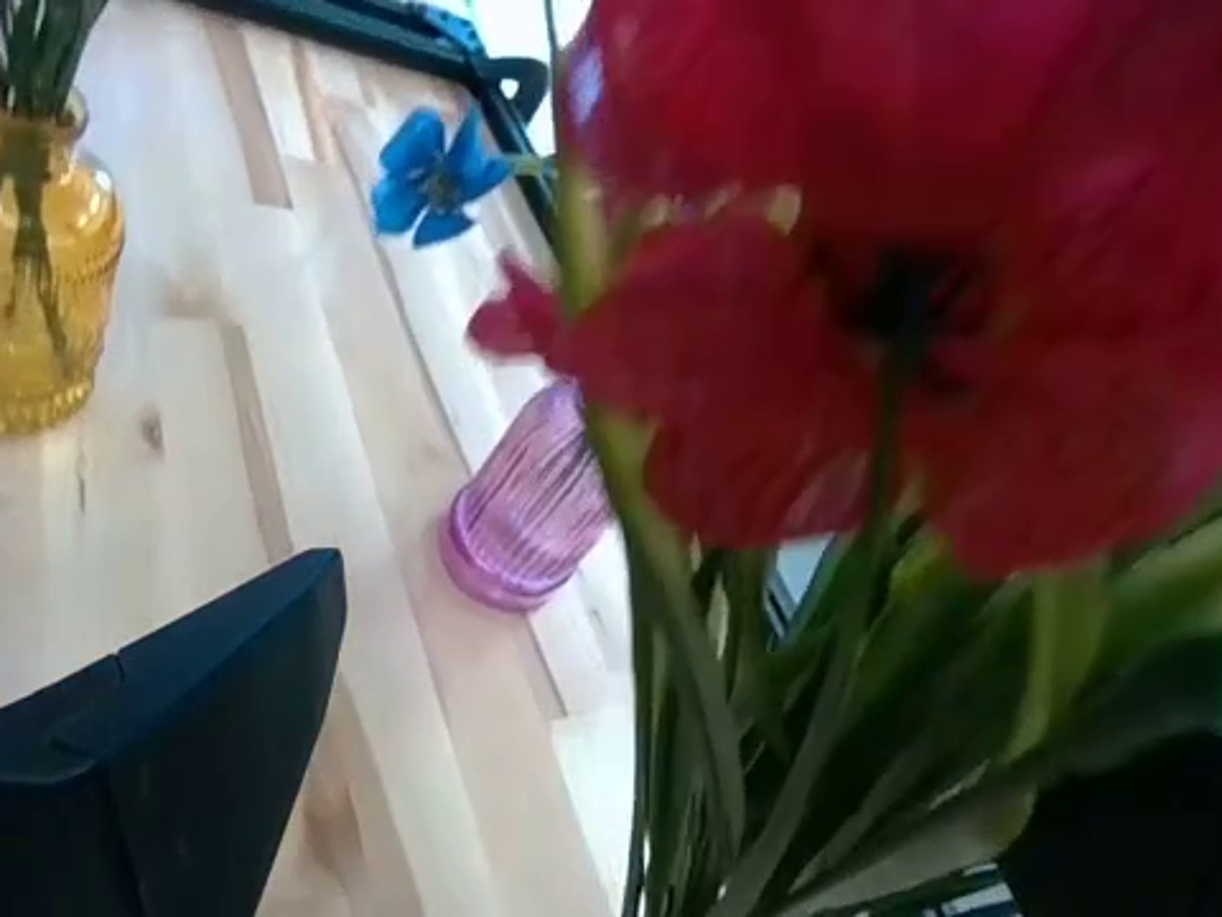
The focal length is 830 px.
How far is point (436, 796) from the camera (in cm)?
30.7
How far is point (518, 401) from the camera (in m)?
0.469
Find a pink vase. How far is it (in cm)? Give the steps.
Location: (525, 520)
Edge pixels: (487, 464), (592, 544)
Size in pixels = sqrt((592 - 487)^2 + (544 - 464)^2) = 132 px
Physical size: about 5.7 cm
Depth = focal length * physical size / size in pixels = 830 * 5.7 / 132 = 35.8 cm
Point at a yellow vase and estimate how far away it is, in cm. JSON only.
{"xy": [6, 194], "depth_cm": 25.8}
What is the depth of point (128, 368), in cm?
35.6
